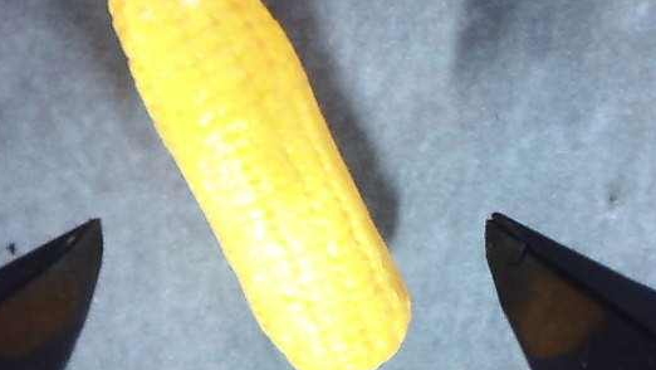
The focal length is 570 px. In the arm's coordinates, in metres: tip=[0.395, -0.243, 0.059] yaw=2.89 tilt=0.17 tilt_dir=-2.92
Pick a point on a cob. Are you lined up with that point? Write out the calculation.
Cob: pixel (254, 195)
Going straight down, the gripper lands at: (293, 228)
Error right in the image ≈ -0.008 m
Error up in the image ≈ 0.008 m
Image right, in the arm's axes = (cos(yaw), sin(yaw)) = (cos(2.89), sin(2.89)) = (-0.969, 0.249)
Image up, in the arm's axes = (-sin(yaw), cos(yaw)) = (-0.249, -0.969)
Move = error right × image right + error up × image up = -0.008 × (-0.969, 0.249) + 0.008 × (-0.249, -0.969) = (0.006, -0.010) m
Goal = tip + move = (0.395, -0.243) + (0.006, -0.010) = (0.401, -0.253) m
Length of the move = √(0.006² + (-0.010)²) = 0.012 m
Lined up (within 0.02 m)? 0.012 < 0.02, so yes
